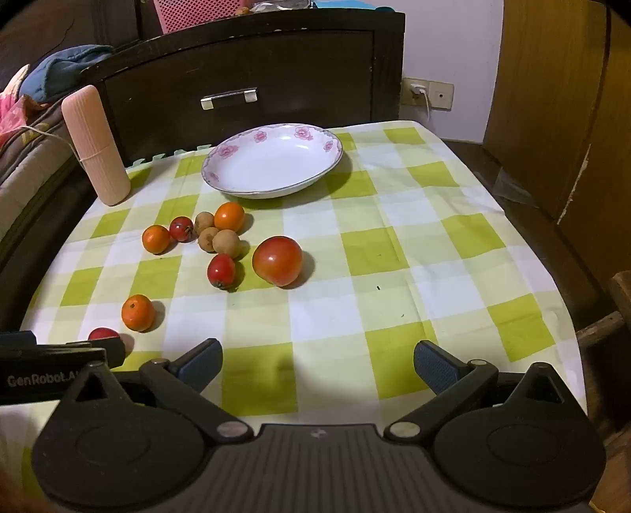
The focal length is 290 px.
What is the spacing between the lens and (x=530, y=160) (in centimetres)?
60.6

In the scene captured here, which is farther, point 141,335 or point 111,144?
point 111,144

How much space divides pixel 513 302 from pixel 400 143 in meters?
0.289

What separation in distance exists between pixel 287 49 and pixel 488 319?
0.430 m

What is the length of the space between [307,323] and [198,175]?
29.1 centimetres

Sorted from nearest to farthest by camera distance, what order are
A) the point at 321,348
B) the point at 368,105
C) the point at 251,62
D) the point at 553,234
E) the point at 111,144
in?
the point at 321,348 → the point at 111,144 → the point at 251,62 → the point at 368,105 → the point at 553,234

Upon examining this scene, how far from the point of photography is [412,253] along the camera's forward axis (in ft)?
0.884

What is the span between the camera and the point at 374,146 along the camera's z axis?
1.301 feet

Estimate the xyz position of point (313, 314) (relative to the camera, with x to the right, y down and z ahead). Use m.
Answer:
(-0.003, 0.032, 0.236)

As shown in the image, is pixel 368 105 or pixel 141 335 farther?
pixel 368 105

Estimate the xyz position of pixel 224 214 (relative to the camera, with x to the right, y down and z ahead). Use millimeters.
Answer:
(-95, -62, 287)

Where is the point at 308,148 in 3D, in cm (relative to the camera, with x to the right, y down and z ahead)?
(-1.3, -17.6, 38.6)

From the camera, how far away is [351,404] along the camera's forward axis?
0.609 feet

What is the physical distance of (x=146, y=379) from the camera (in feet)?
0.241

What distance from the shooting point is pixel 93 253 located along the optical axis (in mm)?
294

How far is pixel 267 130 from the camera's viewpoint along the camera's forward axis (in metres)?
0.400

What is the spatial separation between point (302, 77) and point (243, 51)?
101 millimetres

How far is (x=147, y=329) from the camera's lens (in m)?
0.229

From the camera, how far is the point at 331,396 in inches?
7.52

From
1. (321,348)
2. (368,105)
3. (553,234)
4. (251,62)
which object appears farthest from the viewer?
(553,234)

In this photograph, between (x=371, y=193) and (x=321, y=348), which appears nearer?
(x=321, y=348)

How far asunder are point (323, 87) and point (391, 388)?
42.0cm

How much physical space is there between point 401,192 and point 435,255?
99mm
